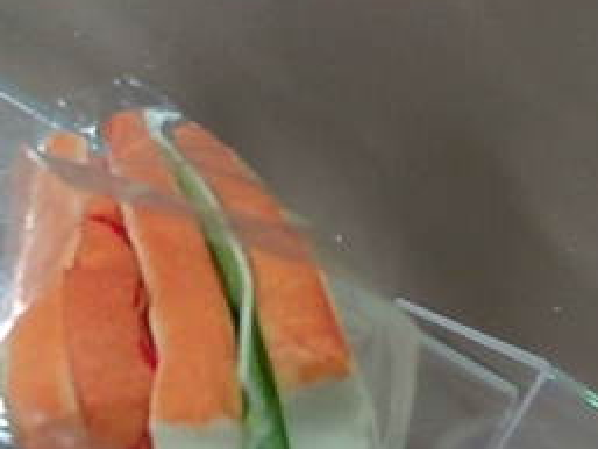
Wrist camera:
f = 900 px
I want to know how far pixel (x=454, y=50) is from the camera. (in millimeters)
About 388 millimeters from the camera.
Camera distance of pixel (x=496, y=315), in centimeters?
Its depth is about 40 centimeters.
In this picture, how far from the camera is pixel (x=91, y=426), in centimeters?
Pixel (x=91, y=426) sits about 13 centimeters away.
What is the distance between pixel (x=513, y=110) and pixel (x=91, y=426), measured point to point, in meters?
roughly 0.30 meters
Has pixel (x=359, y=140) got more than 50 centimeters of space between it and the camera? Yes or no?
no
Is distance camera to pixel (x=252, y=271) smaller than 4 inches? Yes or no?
no
